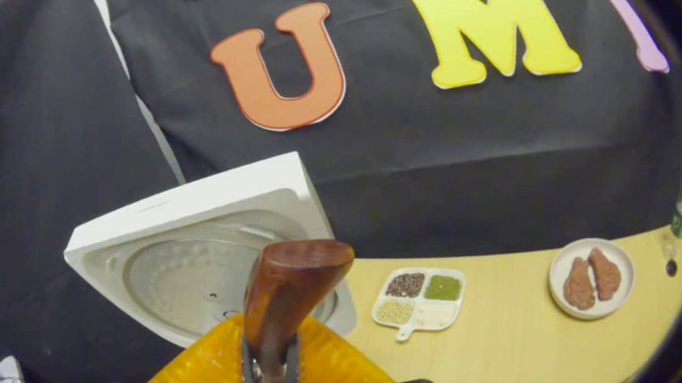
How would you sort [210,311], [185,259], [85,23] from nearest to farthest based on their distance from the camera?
[185,259]
[210,311]
[85,23]

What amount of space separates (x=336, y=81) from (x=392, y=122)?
0.154 meters

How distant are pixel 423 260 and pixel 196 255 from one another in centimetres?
53.9

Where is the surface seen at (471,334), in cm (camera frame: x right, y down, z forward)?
(23.3, 25.6, 40.7)

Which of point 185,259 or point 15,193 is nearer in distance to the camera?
point 185,259

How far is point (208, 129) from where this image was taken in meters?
0.711

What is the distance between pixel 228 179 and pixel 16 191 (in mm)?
911

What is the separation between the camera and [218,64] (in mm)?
631

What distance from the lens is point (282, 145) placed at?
69.8 centimetres

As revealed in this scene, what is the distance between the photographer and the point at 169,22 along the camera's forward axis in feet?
1.925

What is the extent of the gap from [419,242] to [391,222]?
9.2 centimetres

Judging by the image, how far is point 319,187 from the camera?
28.42 inches

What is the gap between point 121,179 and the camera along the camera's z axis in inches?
23.30

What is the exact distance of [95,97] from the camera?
1.687 ft

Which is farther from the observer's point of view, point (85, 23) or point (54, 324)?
point (54, 324)

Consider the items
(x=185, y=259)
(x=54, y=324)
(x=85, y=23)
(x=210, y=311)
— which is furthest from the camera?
(x=54, y=324)

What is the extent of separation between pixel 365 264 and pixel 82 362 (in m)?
1.074

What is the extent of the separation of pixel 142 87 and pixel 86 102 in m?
0.205

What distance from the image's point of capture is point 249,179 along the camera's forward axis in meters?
0.168

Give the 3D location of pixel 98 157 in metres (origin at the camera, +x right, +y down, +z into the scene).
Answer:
(-0.582, -0.101, 0.550)

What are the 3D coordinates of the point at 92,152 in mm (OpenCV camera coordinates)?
(-598, -118, 539)

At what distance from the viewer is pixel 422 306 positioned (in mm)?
490

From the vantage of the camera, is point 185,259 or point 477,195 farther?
point 477,195
